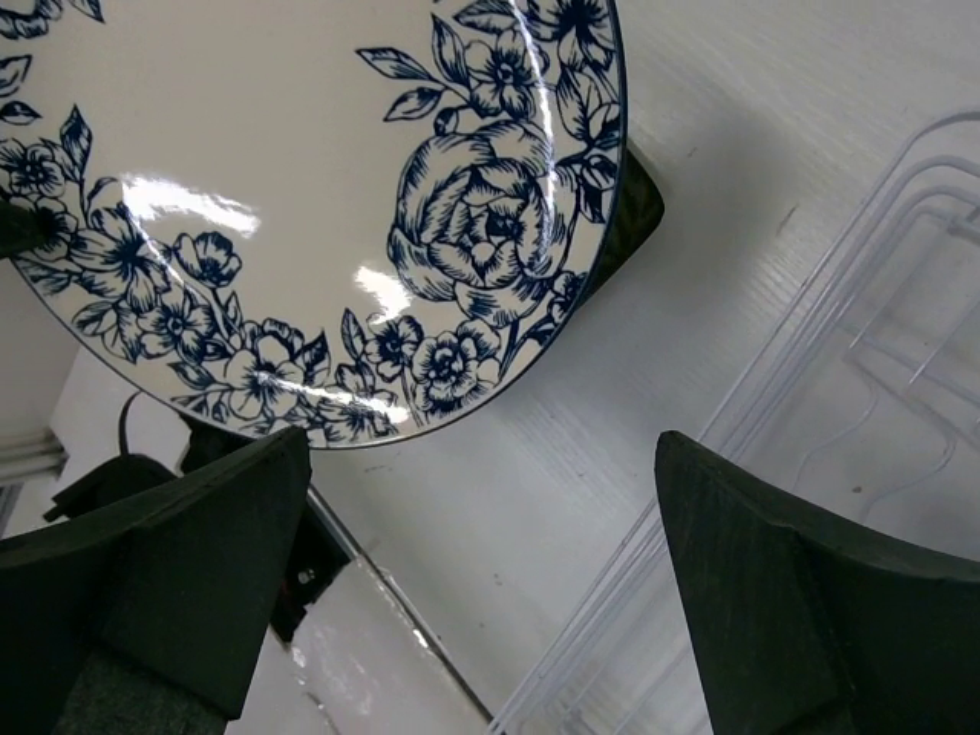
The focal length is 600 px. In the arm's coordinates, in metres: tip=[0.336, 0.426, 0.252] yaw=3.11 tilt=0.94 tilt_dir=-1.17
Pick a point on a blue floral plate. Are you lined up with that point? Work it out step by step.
Blue floral plate: pixel (325, 215)
Spot straight below the gripper: (692, 379)
Error right in the image ~ -0.072 m
Error up in the image ~ 0.065 m
Image right, in the arm's axes = (cos(yaw), sin(yaw)) = (cos(3.11), sin(3.11)) = (-1.000, 0.032)
Image up, in the arm's axes = (-sin(yaw), cos(yaw)) = (-0.032, -1.000)
Move = error right * image right + error up * image up = -0.072 * (-1.000, 0.032) + 0.065 * (-0.032, -1.000) = (0.070, -0.067) m
Goal = tip + move = (0.336, 0.426) + (0.070, -0.067) = (0.406, 0.359) m
Length of the move = sqrt(0.070**2 + (-0.067)**2) = 0.097 m
Lined up (within 0.02 m)? 0.097 >= 0.02, so no
